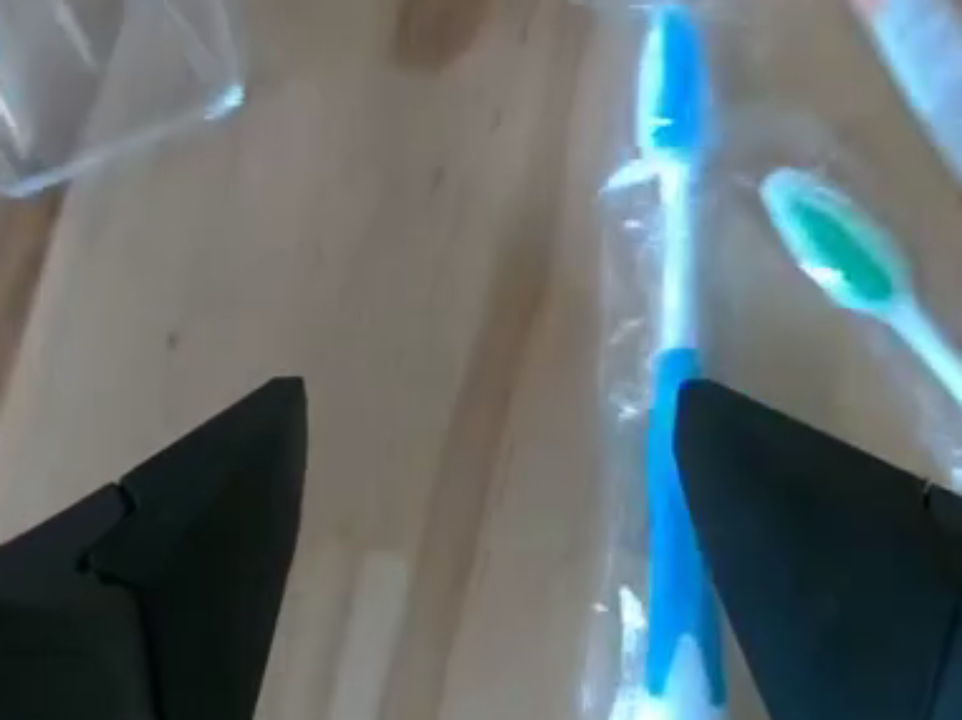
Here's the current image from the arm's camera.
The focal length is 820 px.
* **remaining stroke from fingertips to the toothbrush seen at (842, 248):** 1.6 inches
* **the toothbrush seen at (842, 248) L/R of the jaws:** Right
* **fingers-to-toothbrush seen at (842, 248) vertical offset, tool frame:** Up: 0.5 inches
